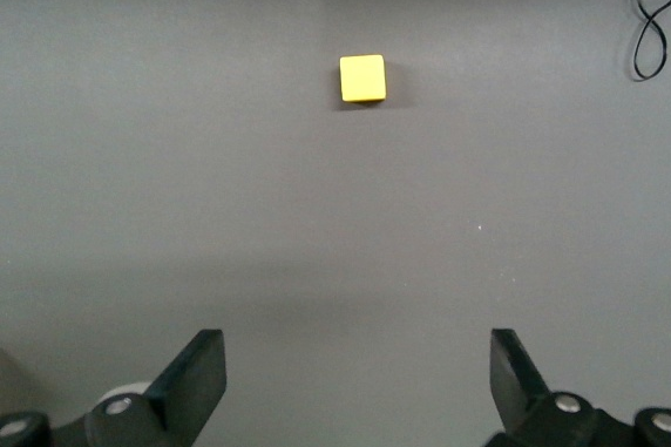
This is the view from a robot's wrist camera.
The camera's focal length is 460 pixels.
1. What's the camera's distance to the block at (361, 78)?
It's about 52.4 centimetres away.
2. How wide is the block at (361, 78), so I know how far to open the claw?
5.6 centimetres wide.
